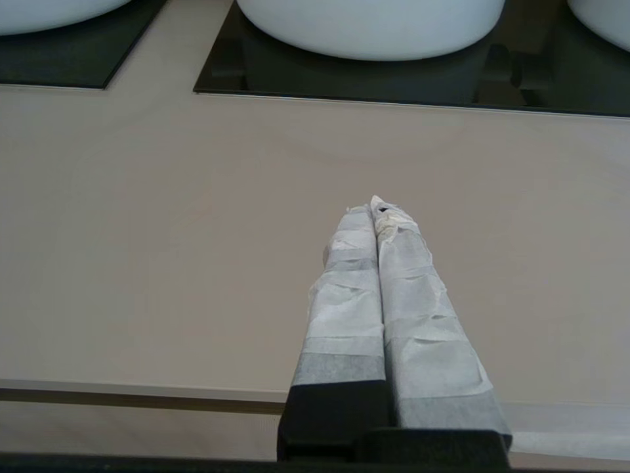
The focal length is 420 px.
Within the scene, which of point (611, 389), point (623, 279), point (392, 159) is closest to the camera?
point (611, 389)

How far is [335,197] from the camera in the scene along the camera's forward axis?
31.4cm

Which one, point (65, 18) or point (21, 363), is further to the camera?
point (65, 18)

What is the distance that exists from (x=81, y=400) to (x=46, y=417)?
0.064 ft

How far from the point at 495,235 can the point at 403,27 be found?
222 mm

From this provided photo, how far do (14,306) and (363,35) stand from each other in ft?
1.157

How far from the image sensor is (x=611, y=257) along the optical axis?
0.274 m

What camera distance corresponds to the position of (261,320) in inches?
10.04

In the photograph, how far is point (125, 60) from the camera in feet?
1.419

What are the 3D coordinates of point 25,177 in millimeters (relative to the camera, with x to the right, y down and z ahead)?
(-221, -45, 334)

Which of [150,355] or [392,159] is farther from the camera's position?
[392,159]

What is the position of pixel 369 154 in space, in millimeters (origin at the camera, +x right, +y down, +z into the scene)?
(45, -66, 341)

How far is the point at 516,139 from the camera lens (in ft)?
1.144

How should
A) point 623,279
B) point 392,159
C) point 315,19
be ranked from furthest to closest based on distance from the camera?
point 315,19
point 392,159
point 623,279

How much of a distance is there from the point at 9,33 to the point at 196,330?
413 millimetres

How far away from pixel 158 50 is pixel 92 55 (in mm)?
63

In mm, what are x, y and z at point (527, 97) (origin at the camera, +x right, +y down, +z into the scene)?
(199, -130, 382)

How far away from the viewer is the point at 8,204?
12.51 inches

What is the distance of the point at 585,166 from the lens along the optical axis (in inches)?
12.86

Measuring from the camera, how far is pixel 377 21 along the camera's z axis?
385 mm

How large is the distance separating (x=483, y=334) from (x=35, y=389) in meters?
0.253

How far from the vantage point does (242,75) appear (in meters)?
0.410

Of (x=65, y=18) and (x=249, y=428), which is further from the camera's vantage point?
(x=65, y=18)
